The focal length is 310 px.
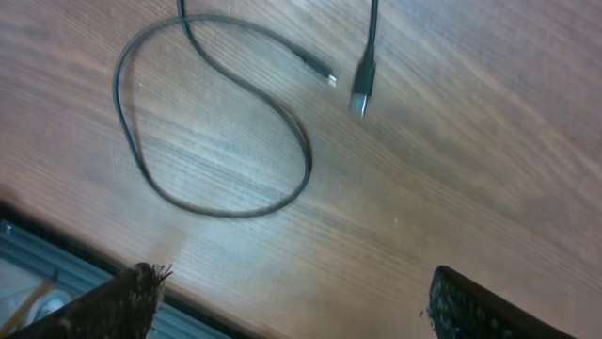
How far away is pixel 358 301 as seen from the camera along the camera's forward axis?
33.3 cm

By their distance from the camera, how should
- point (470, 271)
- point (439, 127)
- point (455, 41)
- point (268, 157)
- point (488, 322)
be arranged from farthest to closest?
point (470, 271), point (268, 157), point (439, 127), point (455, 41), point (488, 322)

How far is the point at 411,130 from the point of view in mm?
253

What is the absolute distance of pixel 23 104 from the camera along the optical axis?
283 mm

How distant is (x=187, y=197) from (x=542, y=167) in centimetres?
32.0

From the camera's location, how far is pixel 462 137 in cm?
25.0

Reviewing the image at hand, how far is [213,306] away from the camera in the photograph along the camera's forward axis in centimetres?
36.2

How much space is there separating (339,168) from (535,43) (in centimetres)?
17.1

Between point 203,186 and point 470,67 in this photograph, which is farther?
point 203,186

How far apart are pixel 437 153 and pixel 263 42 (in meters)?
0.17

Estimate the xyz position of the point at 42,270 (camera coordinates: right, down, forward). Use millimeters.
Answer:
(-290, 117, 343)

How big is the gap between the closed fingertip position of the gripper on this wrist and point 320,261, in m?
0.23

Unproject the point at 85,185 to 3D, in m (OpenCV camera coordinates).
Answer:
(-0.220, 0.018, 0.312)

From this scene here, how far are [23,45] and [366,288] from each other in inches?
15.48

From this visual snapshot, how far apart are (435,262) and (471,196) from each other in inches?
3.06

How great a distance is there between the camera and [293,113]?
0.26 meters

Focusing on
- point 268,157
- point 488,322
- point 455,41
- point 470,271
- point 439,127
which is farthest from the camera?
point 470,271

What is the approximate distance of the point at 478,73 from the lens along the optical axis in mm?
230

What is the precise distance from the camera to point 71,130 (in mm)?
288

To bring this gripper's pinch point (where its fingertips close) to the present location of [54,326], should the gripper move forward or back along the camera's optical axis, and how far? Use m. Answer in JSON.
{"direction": "back", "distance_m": 0.037}

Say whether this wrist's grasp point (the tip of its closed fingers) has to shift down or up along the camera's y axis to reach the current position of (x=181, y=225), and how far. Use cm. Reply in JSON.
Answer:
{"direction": "down", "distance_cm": 2.6}

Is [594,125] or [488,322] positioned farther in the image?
[594,125]

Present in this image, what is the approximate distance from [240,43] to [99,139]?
0.17m

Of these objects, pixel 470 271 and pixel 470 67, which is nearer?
pixel 470 67

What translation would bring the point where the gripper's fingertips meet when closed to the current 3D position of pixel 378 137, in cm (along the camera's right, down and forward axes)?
(6.8, -6.1, 16.3)

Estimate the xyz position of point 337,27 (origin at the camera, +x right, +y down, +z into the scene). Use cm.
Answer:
(2.9, -10.5, 22.8)

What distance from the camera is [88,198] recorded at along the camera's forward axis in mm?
318
